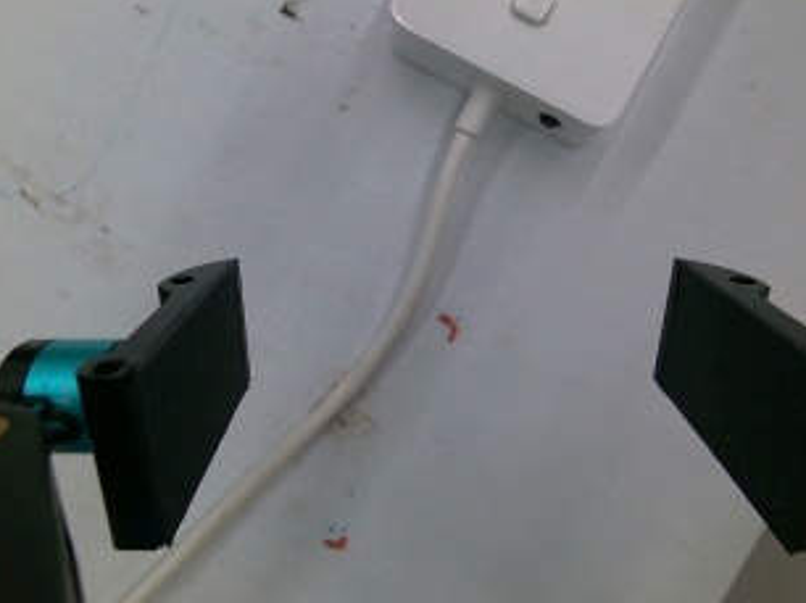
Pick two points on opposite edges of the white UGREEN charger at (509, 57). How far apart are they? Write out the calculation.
True span ≈ 8.6 cm
Edges: (404, 57), (651, 57)
Apparent span = 651 - 404 = 247 px
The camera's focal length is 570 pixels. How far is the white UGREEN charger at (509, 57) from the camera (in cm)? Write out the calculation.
Depth = focal length · true span / apparent span = 570 · 8.6 / 247 = 19.8 cm
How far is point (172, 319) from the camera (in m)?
0.083
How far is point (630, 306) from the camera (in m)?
0.220
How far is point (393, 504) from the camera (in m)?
0.226
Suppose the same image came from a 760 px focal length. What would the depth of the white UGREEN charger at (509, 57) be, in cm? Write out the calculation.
Depth = focal length · true span / apparent span = 760 · 8.6 / 247 = 26.5 cm
